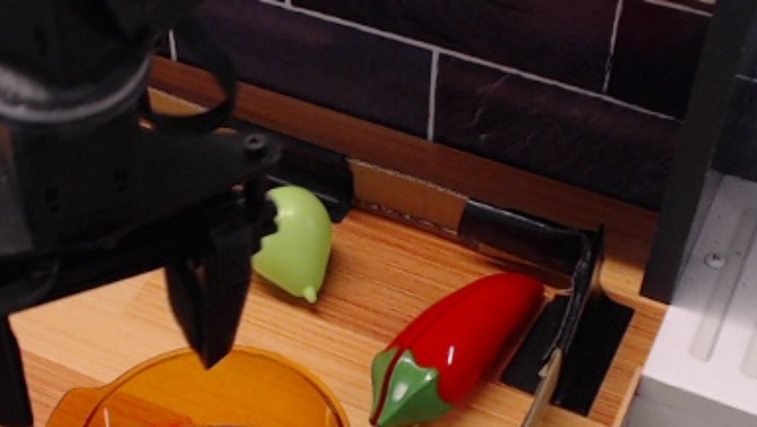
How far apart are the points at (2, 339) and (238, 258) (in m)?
0.061
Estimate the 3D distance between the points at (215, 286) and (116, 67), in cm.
7.7
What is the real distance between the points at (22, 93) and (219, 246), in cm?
7.3
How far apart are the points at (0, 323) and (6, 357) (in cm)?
1.3
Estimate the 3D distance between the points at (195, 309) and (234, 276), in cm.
2.4
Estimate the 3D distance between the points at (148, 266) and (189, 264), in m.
0.014
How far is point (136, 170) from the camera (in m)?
0.271
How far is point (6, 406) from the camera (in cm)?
30.7
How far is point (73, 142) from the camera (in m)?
0.257
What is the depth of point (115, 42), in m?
0.243
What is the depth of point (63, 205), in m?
0.268
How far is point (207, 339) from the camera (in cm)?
32.4
